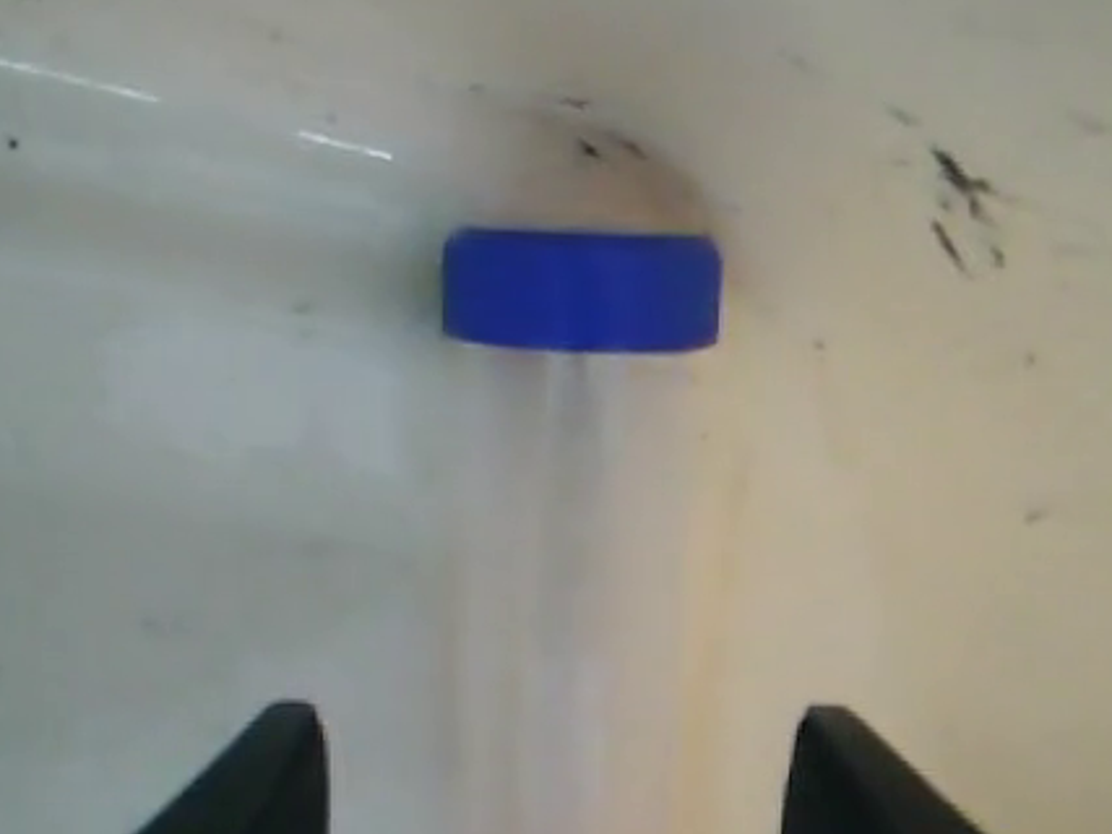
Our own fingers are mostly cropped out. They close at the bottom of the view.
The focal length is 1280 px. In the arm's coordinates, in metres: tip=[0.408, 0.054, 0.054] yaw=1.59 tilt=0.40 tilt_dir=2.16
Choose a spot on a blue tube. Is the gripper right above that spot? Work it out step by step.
Blue tube: at (579, 538)
Spot straight below the gripper: (425, 640)
Offset right in the picture ≈ 0.021 m
Offset up in the picture ≈ 0.013 m
Picture right, in the arm's axes = (cos(yaw), sin(yaw)) = (cos(1.59), sin(1.59)) = (-0.019, 1.000)
Picture up, in the arm's axes = (-sin(yaw), cos(yaw)) = (-1.000, -0.019)
Move = offset right × picture right + offset up × picture up = 0.021 × (-0.019, 1.000) + 0.013 × (-1.000, -0.019) = (-0.013, 0.021) m
Target = tip + move = (0.408, 0.054) + (-0.013, 0.021) = (0.395, 0.075) m
Length of the move = √((-0.013)² + 0.021²) = 0.025 m
Lined up (within 0.02 m)? 0.025 ≥ 0.02, so no
